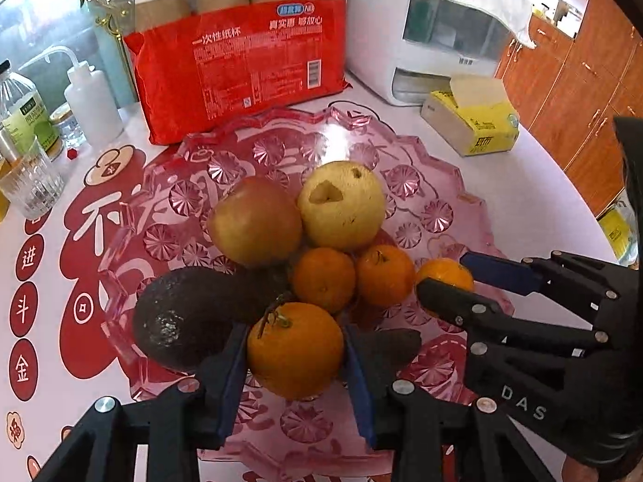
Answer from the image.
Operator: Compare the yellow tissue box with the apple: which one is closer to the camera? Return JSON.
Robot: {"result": "apple"}
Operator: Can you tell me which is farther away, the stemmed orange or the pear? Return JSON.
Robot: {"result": "pear"}
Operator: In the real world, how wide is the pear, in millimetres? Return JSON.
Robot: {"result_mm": 62}
